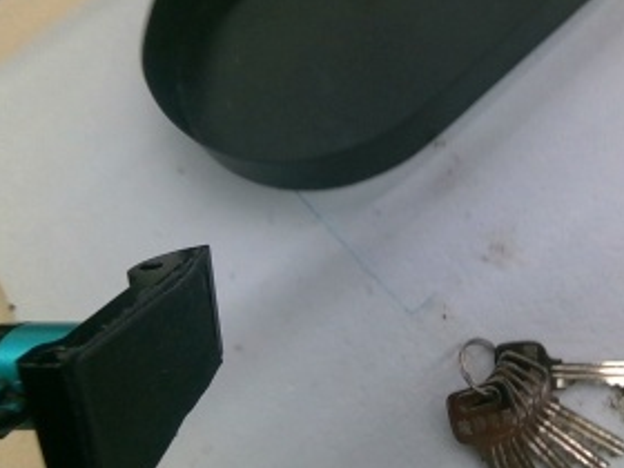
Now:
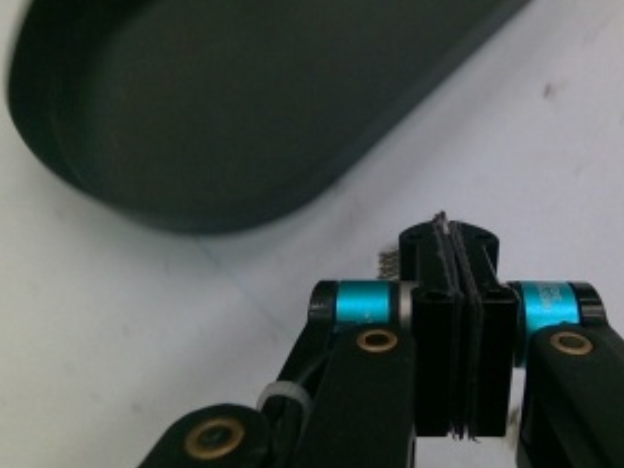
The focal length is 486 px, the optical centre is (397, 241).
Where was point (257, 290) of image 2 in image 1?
[354, 242]
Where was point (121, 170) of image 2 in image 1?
[234, 130]
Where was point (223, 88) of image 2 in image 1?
[328, 51]
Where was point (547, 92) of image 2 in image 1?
out of view
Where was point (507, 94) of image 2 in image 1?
[623, 43]
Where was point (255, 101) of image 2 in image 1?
[357, 62]
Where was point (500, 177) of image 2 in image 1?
[614, 129]
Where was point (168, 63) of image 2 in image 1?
[279, 32]
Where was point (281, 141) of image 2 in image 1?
[382, 99]
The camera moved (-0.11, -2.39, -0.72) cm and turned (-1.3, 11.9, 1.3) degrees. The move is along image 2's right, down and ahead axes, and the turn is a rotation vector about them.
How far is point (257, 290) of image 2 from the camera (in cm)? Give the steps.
Match in image 1: (354, 242)
Lens distortion: small
With the camera's turn undone = (354, 242) rotated by (1.3, -11.9, -1.3) degrees = (249, 233)
Disparity in y = 233 - 290 = -57 px
Pixels from centre = 233 - 241 = -8 px
Depth = (focal length * move down - pixels from centre * move ahead) / disparity = (486 * (-2.39) - (-8) * (-0.72)) / (-57) = (-1161.54 - 5.76) / (-57) = -1167.3 / (-57) = 20.5 cm
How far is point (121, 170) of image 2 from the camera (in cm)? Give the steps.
Match in image 1: (234, 130)
Lens distortion: small
With the camera's turn undone = (234, 130) rotated by (1.3, -11.9, -1.3) degrees = (107, 112)
Disparity in y = 112 - 170 = -58 px
Pixels from centre = 112 - 241 = -129 px
Depth = (focal length * move down - pixels from centre * move ahead) / disparity = (486 * (-2.39) - (-129) * (-0.72)) / (-58) = (-1161.54 - 92.88) / (-58) = -1254.42 / (-58) = 21.6 cm
